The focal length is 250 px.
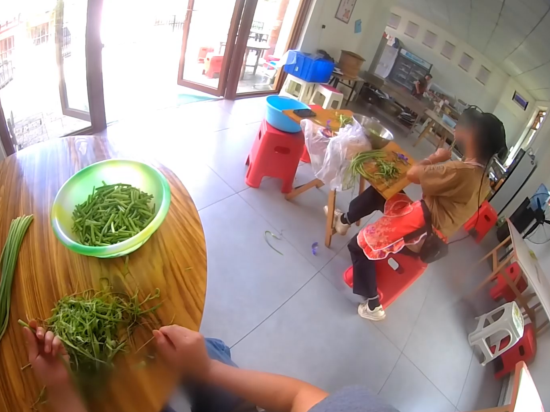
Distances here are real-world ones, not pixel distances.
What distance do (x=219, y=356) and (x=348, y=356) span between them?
0.896 meters

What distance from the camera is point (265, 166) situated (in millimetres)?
1723

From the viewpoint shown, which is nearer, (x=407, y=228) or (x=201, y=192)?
(x=407, y=228)

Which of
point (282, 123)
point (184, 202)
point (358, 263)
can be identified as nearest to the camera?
point (184, 202)

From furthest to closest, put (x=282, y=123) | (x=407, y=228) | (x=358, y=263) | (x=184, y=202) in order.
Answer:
(x=282, y=123) → (x=358, y=263) → (x=407, y=228) → (x=184, y=202)

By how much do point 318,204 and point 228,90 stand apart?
1.878 m

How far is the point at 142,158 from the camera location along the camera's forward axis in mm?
2031

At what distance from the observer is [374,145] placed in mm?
1318

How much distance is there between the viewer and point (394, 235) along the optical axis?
3.560 ft

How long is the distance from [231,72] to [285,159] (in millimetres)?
1634

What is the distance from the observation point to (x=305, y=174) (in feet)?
6.788

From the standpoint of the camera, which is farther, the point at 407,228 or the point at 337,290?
the point at 337,290

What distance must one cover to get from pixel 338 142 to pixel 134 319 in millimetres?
1141

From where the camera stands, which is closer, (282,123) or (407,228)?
(407,228)

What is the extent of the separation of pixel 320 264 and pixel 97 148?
1.364 metres

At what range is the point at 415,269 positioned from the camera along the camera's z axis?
1.172 metres

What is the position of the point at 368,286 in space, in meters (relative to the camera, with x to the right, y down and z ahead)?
(0.518, 0.428, 1.218)

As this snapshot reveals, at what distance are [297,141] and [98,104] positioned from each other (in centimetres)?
161.3

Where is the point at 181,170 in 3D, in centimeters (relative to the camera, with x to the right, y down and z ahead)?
(-78.3, -31.2, 196.4)

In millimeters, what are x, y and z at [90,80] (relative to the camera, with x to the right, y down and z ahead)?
(-1492, -1095, 1418)

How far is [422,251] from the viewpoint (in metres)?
1.016

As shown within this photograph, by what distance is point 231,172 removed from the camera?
6.621 feet

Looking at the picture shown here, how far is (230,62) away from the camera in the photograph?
2.511 meters
